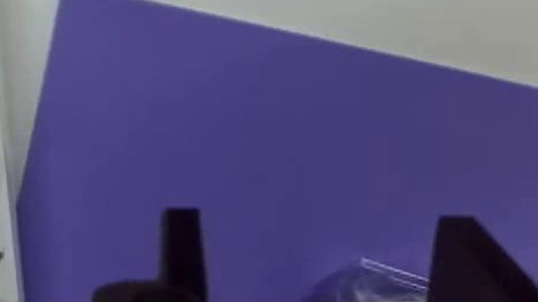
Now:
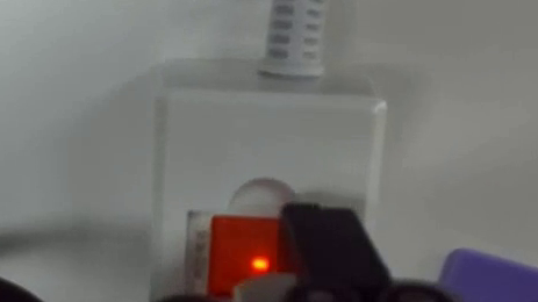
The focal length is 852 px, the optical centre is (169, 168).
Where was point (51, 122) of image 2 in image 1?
out of view
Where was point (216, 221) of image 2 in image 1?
out of view
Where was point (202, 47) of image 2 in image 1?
out of view
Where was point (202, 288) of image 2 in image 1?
out of view
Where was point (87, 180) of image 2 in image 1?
out of view
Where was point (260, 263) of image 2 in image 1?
out of view
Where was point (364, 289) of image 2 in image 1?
on the gripper
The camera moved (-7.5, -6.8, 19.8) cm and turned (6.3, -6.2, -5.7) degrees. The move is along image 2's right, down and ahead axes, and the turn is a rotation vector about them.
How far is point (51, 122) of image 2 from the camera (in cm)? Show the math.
In image 1: out of view, so can't triangulate
Depth ≈ 21.9 cm
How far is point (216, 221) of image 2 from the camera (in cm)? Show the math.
In image 1: out of view, so can't triangulate
Depth ≈ 18.5 cm
